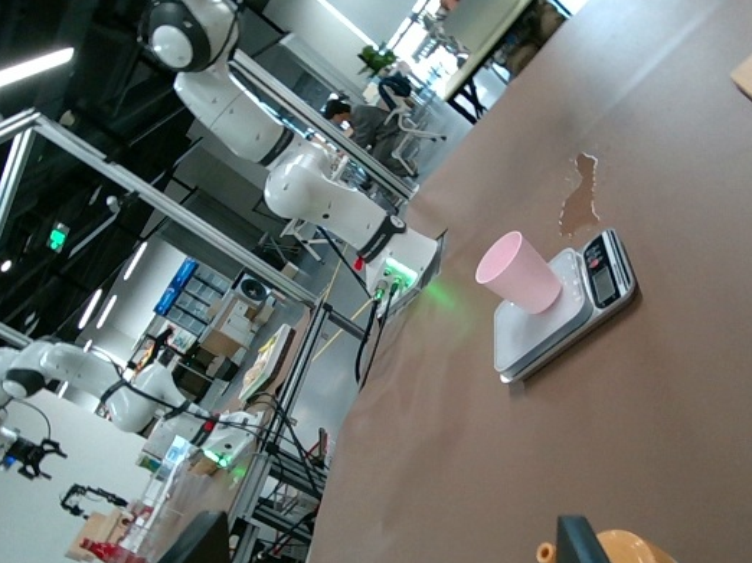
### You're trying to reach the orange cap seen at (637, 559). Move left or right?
right

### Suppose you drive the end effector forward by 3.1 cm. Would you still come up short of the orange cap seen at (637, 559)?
Yep.

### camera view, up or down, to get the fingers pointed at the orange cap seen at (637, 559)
down

